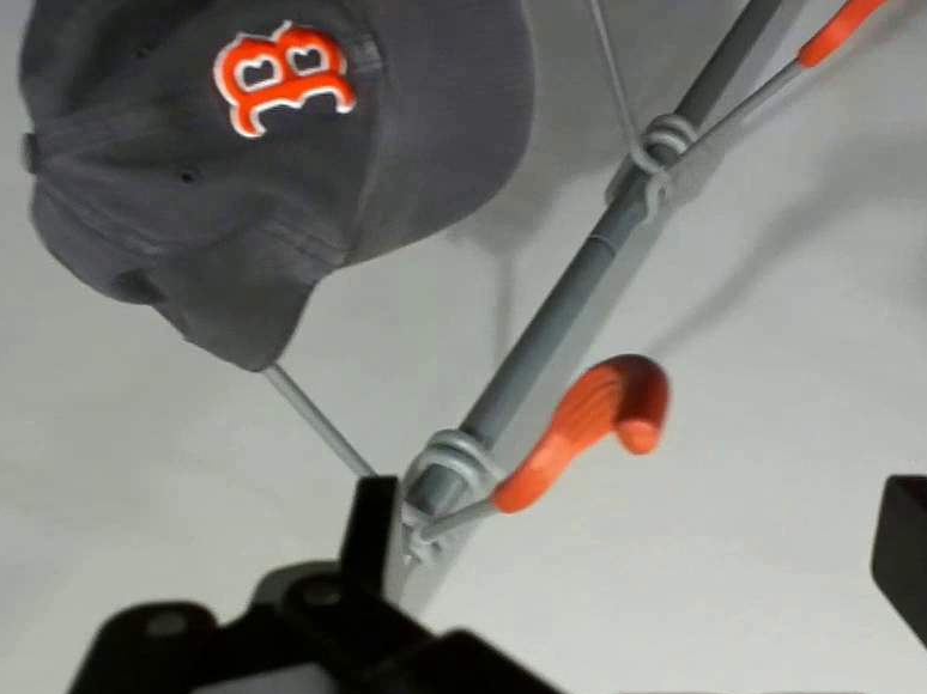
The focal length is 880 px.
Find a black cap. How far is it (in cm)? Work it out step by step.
Pixel: (276, 135)
Opposite edges: (35, 184), (503, 184)
Apparent span = 503 - 35 = 468 px
True span ≈ 19.3 cm
Depth = focal length × true span / apparent span = 880 × 19.3 / 468 = 36.3 cm
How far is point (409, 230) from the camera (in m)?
0.399
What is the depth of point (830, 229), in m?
0.903
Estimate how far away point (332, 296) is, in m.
0.826
